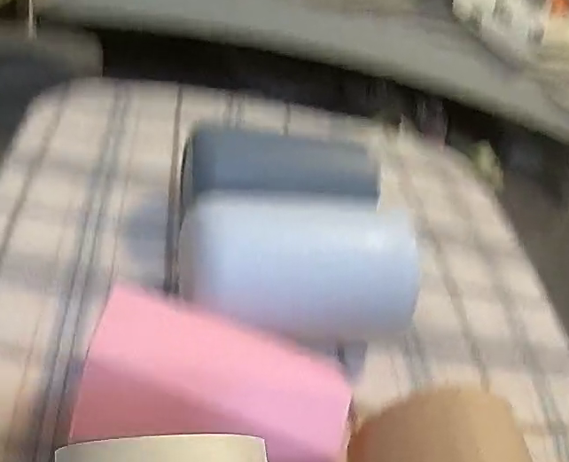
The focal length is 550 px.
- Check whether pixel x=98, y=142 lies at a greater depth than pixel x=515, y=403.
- yes
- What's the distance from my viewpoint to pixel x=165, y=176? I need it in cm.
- about 36.2 centimetres
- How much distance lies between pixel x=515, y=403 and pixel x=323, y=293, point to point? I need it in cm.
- about 15.0 centimetres
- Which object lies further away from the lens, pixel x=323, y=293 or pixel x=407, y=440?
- pixel x=323, y=293
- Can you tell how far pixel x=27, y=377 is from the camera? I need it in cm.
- about 21.5 centimetres
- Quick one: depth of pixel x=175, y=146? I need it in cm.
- about 39.5 centimetres
